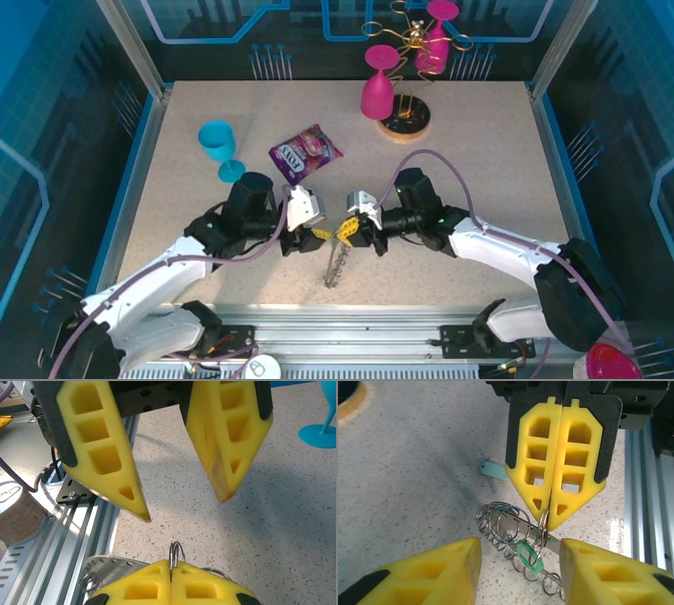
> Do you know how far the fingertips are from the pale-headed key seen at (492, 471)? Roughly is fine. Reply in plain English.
Distance is 23 cm.
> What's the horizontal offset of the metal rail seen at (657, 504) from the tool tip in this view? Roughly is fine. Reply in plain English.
Just about 19 cm to the right.
